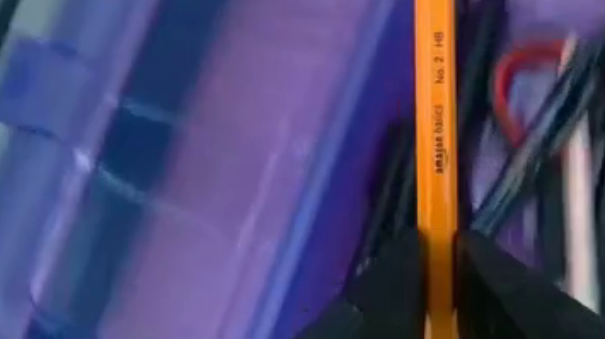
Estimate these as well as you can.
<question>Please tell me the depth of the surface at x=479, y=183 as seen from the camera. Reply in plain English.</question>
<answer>Approximately 18.6 cm.</answer>
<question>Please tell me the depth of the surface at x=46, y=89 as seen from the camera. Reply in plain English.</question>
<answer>Approximately 25.2 cm.</answer>
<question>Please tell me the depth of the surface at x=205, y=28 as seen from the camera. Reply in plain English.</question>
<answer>Approximately 25.1 cm.</answer>
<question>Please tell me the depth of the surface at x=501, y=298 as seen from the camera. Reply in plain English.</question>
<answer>Approximately 7.2 cm.</answer>
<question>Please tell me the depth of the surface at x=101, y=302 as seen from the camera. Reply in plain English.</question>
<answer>Approximately 25.3 cm.</answer>
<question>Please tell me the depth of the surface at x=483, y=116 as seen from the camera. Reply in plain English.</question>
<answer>Approximately 18.7 cm.</answer>
